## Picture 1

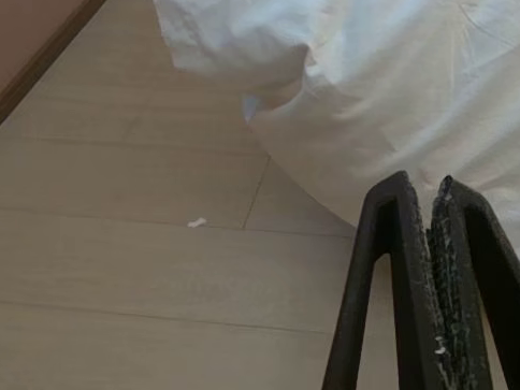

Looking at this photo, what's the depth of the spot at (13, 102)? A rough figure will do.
around 1554 mm
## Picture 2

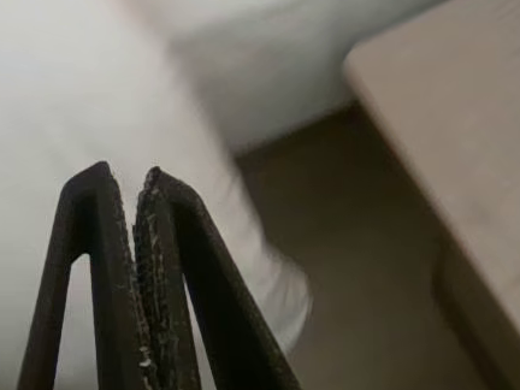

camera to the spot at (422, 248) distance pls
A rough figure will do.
around 1166 mm
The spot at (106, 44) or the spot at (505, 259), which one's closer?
the spot at (106, 44)
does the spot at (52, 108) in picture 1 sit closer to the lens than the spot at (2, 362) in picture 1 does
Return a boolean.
false
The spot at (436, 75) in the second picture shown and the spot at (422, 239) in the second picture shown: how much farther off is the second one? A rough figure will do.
around 479 mm
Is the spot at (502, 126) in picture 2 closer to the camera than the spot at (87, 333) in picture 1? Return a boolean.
true
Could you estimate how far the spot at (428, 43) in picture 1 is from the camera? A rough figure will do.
around 682 mm
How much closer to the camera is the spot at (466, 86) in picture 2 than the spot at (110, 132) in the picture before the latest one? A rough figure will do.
764 mm
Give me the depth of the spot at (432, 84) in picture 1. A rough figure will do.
around 694 mm
